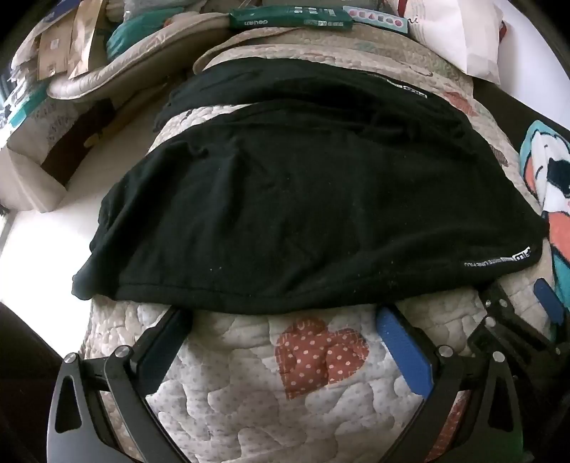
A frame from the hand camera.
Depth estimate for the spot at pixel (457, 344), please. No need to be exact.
Approximately 9cm
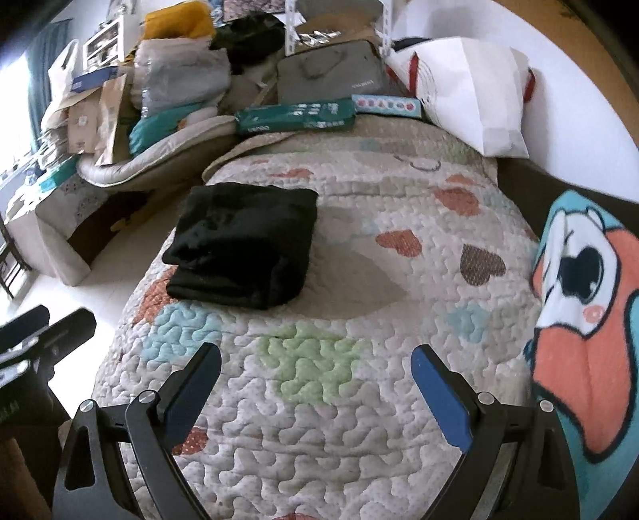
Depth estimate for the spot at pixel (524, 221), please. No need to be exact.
Approximately 35cm
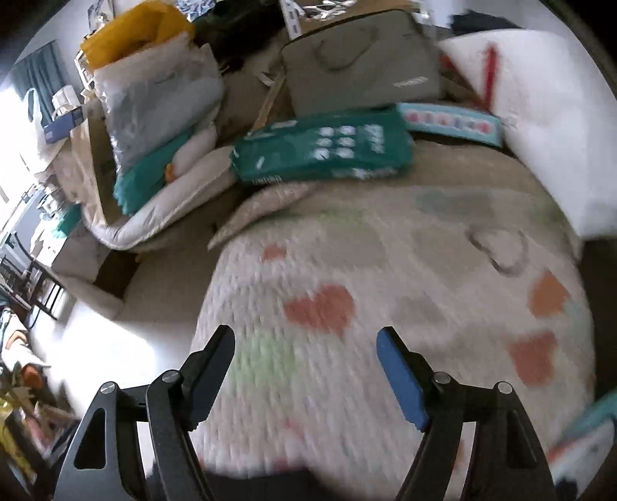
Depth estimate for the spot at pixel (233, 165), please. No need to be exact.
Approximately 42cm
